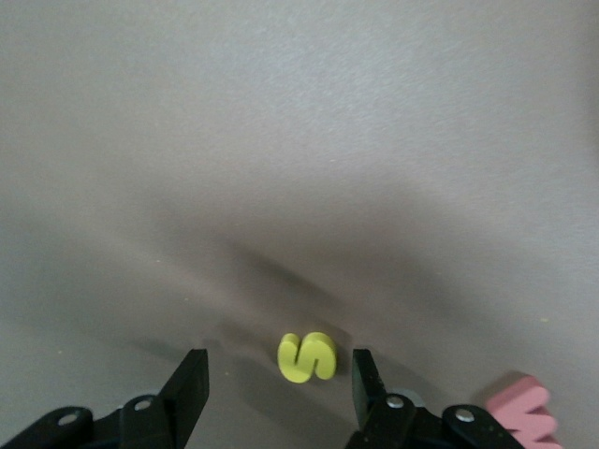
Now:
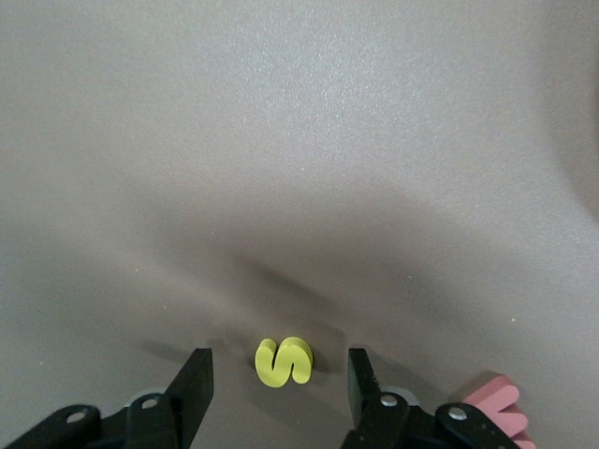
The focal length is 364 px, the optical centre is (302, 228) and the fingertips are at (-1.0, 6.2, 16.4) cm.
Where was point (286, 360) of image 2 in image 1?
[309, 355]
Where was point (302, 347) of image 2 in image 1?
[327, 343]
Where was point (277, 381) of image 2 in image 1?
[300, 376]
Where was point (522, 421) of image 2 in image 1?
[550, 423]
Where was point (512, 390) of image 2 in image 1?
[541, 392]
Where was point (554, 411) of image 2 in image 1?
[584, 414]
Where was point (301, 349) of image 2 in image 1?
[326, 344]
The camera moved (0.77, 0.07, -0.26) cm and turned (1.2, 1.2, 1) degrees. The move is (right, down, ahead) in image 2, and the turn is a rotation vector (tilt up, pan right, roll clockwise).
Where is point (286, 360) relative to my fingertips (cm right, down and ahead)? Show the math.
In image 1: (309, 355)
Lens distortion: small
Corrected for the turn = (309, 355) rotated by (-1.2, -1.2, -1) degrees = (304, 364)
Shift in x = 304 - 286 = 18 px
Pixels from centre = 304 - 302 = 2 px
Depth = (focal length * move right - pixels from centre * move ahead) / shift = (364 * 0.77 - 2 * (-0.26)) / 18 = (280.28 - (-0.52)) / 18 = 280.8 / 18 = 15.6 cm
Right of the camera = (x - centre x) * depth / focal length = (286 - 302) * 15.6 / 364 = -0.7 cm
Down from the camera = (y - centre y) * depth / focal length = (360 - 228) * 15.6 / 364 = 5.7 cm
Offset = (right, down, depth) - fingertips = (-0.7, 5.7, 15.6) - (-1.0, 6.2, 16.4) = (0.3, -0.5, -0.8) cm
Between the fingers? yes
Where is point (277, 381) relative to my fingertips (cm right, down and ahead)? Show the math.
In image 1: (300, 376)
Lens distortion: small
Corrected for the turn = (300, 376) rotated by (-1.2, -1.2, -1) degrees = (295, 385)
Shift in x = 295 - 277 = 18 px
Pixels from centre = 295 - 302 = -7 px
Depth = (focal length * move right - pixels from centre * move ahead) / shift = (364 * 0.77 - (-7) * (-0.26)) / 18 = (280.28 - 1.82) / 18 = 278.46 / 18 = 15.5 cm
Right of the camera = (x - centre x) * depth / focal length = (277 - 302) * 15.5 / 364 = -1.1 cm
Down from the camera = (y - centre y) * depth / focal length = (381 - 228) * 15.5 / 364 = 6.5 cm
Offset = (right, down, depth) - fingertips = (-1.1, 6.5, 15.5) - (-1.0, 6.2, 16.4) = (-0.1, 0.3, -0.9) cm
Between the fingers? yes
